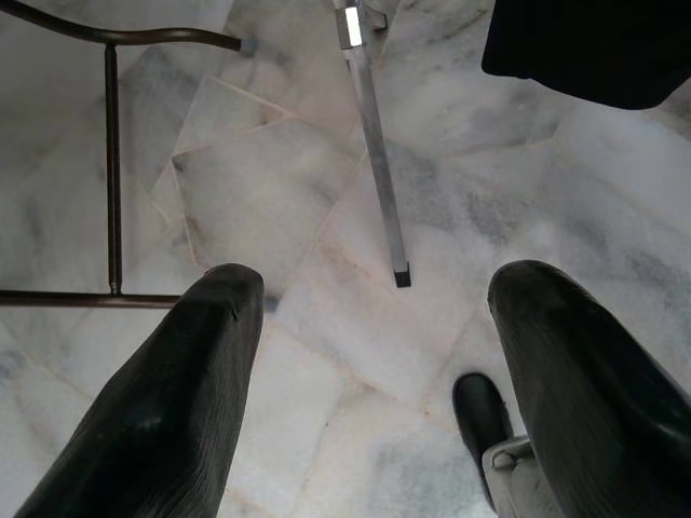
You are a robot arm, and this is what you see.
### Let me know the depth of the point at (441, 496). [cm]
62.0

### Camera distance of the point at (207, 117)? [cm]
79.6

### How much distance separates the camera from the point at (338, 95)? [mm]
750

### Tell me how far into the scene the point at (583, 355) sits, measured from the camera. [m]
0.065

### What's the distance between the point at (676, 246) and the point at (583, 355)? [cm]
70.3

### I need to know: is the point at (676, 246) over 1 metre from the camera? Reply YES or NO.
NO

